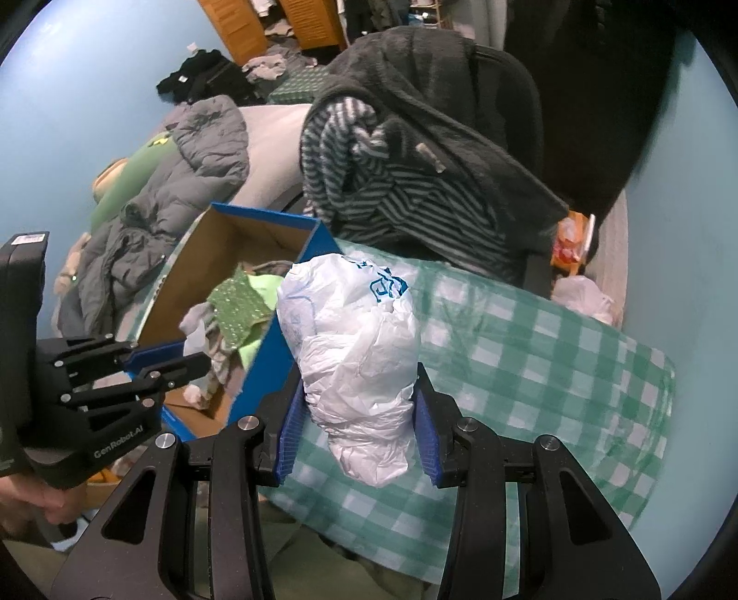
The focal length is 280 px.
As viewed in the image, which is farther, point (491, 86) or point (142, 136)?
point (142, 136)

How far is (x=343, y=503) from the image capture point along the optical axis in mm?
286

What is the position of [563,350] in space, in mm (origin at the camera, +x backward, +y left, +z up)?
(-285, -260, -65)

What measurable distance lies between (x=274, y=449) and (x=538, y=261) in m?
0.486

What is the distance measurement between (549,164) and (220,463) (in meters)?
1.148

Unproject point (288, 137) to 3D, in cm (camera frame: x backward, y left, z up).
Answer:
(-102.9, 28.4, 67.2)

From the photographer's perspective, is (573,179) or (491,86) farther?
(573,179)

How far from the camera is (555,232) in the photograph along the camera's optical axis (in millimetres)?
418

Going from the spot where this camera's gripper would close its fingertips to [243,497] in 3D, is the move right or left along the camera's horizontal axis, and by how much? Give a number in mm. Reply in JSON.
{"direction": "left", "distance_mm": 28}

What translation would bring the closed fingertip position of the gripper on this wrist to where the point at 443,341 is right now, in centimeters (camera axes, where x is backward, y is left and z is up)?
(-20.7, -10.4, -1.6)

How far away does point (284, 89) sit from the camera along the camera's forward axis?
1.477 m

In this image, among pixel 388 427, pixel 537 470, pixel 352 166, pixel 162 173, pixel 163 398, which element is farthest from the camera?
pixel 162 173

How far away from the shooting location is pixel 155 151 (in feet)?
3.552

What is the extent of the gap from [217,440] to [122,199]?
5.698 feet

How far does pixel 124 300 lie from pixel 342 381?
126.7cm

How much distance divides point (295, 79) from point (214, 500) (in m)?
2.191

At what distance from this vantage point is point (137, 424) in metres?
0.096

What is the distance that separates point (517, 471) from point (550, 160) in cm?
109.0

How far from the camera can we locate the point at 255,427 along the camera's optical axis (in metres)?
0.077

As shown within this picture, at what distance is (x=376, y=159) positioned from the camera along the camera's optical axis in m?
0.481

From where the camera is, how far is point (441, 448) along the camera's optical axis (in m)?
0.072

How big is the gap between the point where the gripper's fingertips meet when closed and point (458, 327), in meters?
0.242

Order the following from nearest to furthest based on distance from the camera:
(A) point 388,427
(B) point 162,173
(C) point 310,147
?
1. (A) point 388,427
2. (C) point 310,147
3. (B) point 162,173

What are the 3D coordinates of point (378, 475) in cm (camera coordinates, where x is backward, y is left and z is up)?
(-10.6, -0.9, -7.7)

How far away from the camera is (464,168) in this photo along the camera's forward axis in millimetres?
395

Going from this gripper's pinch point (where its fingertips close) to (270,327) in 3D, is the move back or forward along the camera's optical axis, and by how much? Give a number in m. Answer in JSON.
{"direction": "forward", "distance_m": 0.149}

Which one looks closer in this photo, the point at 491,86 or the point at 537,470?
the point at 537,470
